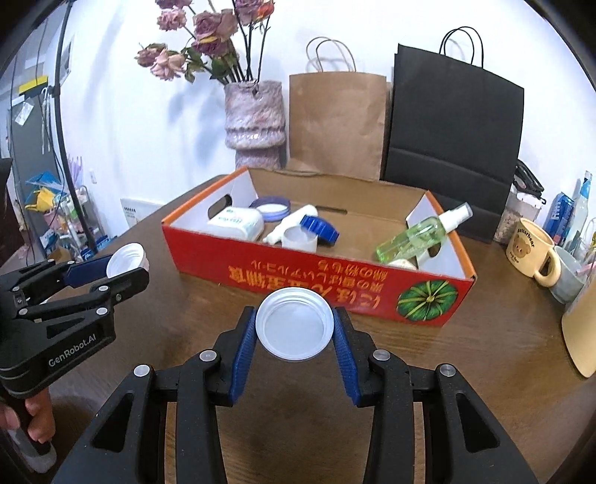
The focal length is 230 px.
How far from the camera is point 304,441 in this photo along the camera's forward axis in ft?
0.40

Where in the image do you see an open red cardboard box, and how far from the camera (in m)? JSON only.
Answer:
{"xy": [320, 275], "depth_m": 0.195}

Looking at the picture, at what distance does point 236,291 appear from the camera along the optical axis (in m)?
0.24

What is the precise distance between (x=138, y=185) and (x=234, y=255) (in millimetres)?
912

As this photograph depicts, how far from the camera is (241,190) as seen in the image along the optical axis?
0.37m

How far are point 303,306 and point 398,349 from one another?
12.7cm

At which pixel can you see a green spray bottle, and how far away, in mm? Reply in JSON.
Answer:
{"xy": [421, 232], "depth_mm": 229}

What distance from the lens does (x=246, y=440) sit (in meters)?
0.12

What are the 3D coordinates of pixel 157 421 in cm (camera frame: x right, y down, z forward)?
(-4.5, 5.5, 4.9)

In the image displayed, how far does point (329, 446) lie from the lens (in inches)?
4.59

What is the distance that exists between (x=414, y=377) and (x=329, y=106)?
1.468 feet

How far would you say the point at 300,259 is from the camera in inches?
7.45

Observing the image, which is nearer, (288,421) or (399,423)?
(399,423)

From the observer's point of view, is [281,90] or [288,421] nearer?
[288,421]

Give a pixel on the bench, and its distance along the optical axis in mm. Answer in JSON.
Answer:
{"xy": [466, 354], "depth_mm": 165}

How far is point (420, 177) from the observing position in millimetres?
335

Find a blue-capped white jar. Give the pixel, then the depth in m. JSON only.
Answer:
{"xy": [302, 235], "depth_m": 0.300}

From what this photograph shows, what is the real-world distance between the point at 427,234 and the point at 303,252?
14.9 centimetres

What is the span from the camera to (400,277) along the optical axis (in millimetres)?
172

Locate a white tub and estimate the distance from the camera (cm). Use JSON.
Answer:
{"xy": [238, 223], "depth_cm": 26.8}

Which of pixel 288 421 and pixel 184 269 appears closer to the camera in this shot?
pixel 288 421

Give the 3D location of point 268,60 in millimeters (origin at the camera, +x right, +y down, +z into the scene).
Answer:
(-62, -444, 387)
